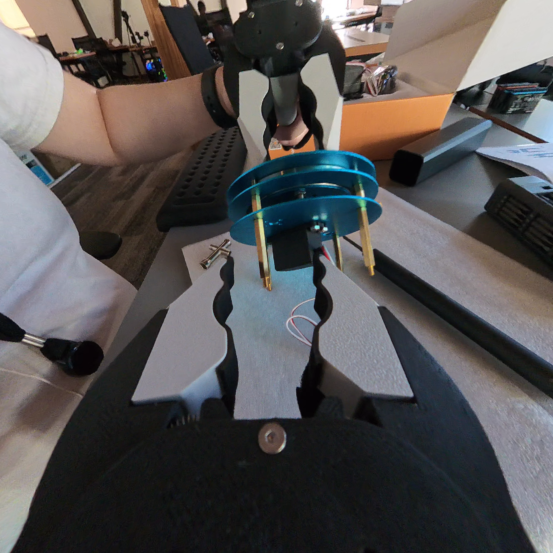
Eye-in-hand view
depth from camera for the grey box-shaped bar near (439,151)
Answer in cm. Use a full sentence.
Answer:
Looking through the camera, the grey box-shaped bar near (439,151) is about 31.2 centimetres away.
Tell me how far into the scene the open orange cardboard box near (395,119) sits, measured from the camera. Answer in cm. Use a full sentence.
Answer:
The camera is separated from the open orange cardboard box near (395,119) by 34.7 centimetres.
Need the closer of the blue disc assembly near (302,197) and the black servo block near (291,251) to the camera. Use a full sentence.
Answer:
In the depth comparison of the blue disc assembly near (302,197) and the black servo block near (291,251), the closer one is the blue disc assembly.
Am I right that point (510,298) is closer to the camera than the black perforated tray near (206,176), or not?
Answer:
Yes.
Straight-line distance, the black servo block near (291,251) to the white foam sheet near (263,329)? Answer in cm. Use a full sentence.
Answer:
Between the black servo block near (291,251) and the white foam sheet near (263,329), the distance is 7.0 centimetres.
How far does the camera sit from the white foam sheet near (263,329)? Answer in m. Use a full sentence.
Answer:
From the viewpoint of this photo, the white foam sheet near (263,329) is 0.196 metres away.
